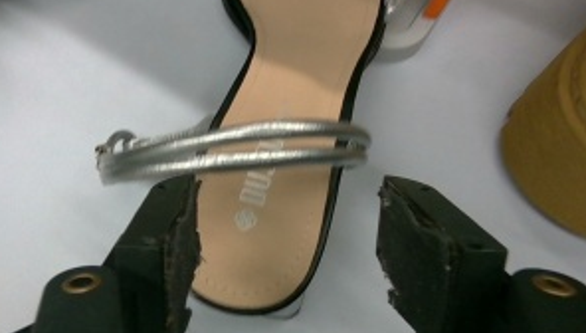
what is distance of the surface at column 331, row 205 to the camera
Answer in cm.
16.6
i need the depth for the surface at column 547, row 113
Answer in cm.
18.7
Guess how far the surface at column 222, row 260 is from the lens. Answer in cm.
15.5
How far away does the surface at column 256, row 199 sit from the point where this was shot in cm?
16.5
how far away is the surface at column 16, row 111 from the camera in this shot
Answer in cm.
20.8
From where this photo was taken, how far away is the surface at column 270, row 282 in cm?
15.2
So how far is the surface at column 331, row 205 from the surface at column 270, row 282 in cm?
3.8
How much distance separates the camera from the surface at column 341, row 224 in cm?
19.9
